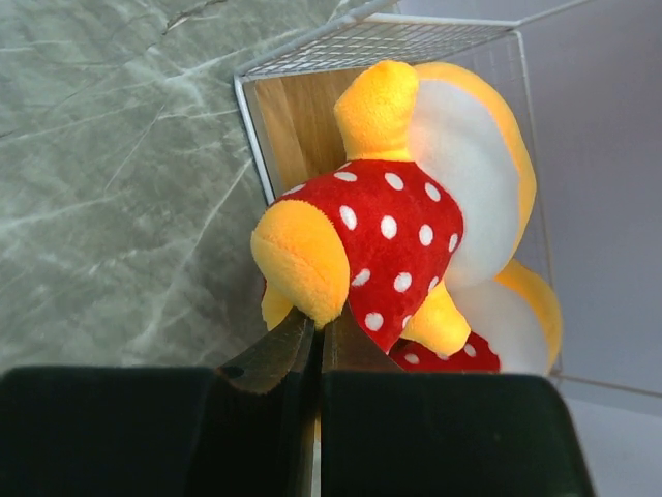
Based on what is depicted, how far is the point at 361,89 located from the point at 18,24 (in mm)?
124

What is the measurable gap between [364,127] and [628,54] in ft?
0.78

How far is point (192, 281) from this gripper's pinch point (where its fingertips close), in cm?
7.6

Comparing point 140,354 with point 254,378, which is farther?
point 140,354

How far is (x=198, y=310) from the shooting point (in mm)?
193

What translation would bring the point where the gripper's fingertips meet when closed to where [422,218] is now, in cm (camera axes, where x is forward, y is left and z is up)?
(0.4, -3.7, 2.9)

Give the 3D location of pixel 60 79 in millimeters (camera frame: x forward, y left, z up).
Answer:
(152, 105, 63)

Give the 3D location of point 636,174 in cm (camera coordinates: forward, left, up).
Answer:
(30.2, -22.4, 5.4)

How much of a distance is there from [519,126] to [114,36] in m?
0.29

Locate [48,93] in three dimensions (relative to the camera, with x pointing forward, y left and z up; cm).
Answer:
(14.9, 10.8, 5.7)

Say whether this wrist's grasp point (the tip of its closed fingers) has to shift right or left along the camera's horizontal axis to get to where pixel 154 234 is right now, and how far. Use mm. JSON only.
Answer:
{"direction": "left", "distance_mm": 76}

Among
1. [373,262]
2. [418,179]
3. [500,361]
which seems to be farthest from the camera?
[500,361]

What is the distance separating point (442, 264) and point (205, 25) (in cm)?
16.0

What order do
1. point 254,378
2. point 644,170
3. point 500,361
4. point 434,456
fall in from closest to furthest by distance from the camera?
point 434,456
point 254,378
point 500,361
point 644,170

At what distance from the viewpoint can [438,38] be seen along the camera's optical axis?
23.4 centimetres

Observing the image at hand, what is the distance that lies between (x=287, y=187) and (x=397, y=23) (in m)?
0.10

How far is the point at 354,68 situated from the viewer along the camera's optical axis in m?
0.26

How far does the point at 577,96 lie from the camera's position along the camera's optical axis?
301 millimetres

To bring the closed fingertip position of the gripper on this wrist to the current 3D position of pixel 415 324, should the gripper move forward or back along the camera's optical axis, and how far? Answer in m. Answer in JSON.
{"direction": "forward", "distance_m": 0.037}

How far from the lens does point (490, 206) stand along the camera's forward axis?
0.17 m

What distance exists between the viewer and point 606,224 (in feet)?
1.07

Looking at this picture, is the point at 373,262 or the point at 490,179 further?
the point at 490,179

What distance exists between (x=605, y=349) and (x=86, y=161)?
42.4cm

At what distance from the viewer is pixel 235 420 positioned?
4.1cm

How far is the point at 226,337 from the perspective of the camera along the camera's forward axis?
8.03 inches

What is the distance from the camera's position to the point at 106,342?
163 millimetres

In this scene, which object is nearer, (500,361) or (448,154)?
(448,154)
